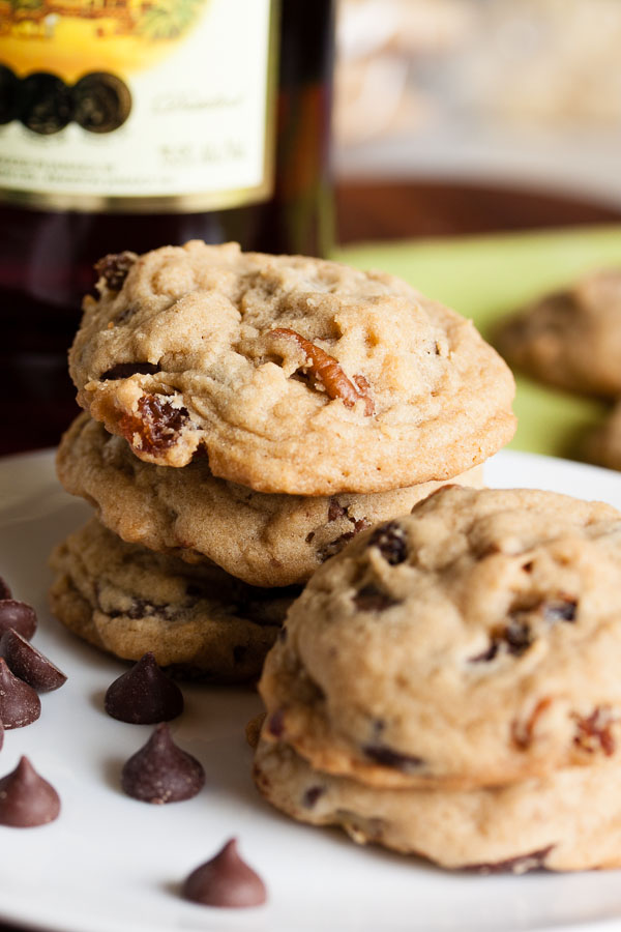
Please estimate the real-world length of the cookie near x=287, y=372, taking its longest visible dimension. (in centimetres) approximately 6.5 cm
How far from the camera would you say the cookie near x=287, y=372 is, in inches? approximately 11.1 in
